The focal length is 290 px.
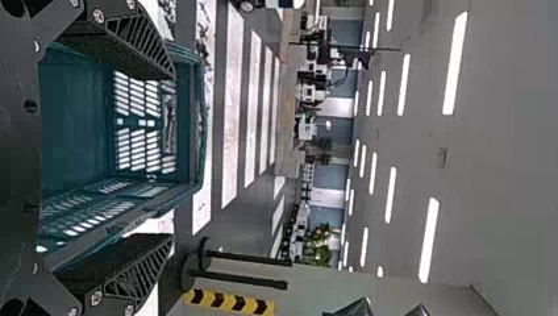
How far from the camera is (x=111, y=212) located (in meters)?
0.31

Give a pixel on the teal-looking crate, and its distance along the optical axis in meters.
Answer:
(73, 119), 0.381 meters

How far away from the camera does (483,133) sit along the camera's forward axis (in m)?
2.88

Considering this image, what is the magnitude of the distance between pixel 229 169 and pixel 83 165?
3012mm

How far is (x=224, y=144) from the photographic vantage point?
3.15m

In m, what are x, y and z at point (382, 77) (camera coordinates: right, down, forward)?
(2.927, -2.263, 8.079)

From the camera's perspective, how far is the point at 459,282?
120.32 inches

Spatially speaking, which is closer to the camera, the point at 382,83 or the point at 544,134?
the point at 544,134

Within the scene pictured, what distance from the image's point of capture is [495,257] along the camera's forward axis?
8.288 ft

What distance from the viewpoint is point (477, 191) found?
9.492ft

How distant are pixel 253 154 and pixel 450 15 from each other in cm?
343.8

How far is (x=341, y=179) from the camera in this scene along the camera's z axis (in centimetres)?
1367.9

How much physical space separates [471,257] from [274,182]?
443.4 centimetres

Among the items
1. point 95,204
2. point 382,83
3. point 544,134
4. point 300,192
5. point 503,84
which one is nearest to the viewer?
point 95,204

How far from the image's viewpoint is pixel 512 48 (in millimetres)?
2544

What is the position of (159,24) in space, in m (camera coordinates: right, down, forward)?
(-0.742, -0.824, 1.763)

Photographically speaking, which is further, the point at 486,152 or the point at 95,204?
the point at 486,152

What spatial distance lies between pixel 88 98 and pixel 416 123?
530.8cm
